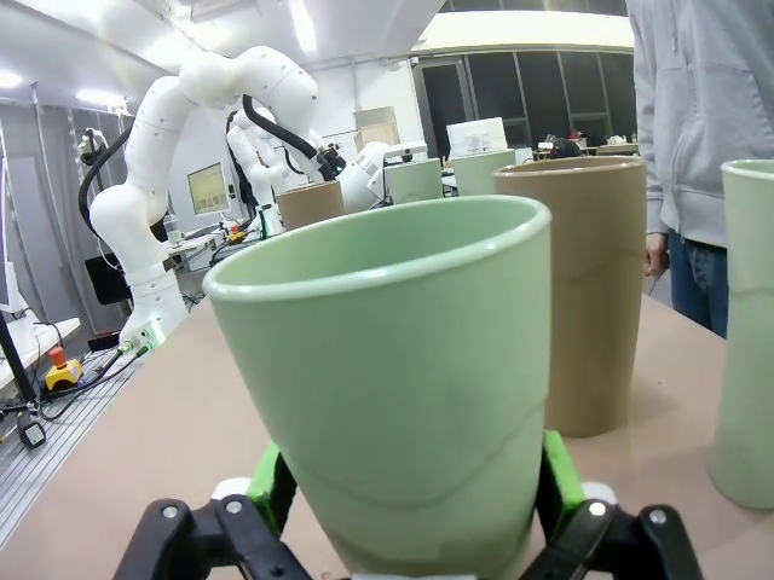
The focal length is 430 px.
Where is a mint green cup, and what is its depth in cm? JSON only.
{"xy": [385, 331], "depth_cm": 6.4}
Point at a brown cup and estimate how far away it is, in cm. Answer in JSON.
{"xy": [593, 193], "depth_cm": 18.3}
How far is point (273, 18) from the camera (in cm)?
355.7
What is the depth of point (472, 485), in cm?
8.0
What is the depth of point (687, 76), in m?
0.479
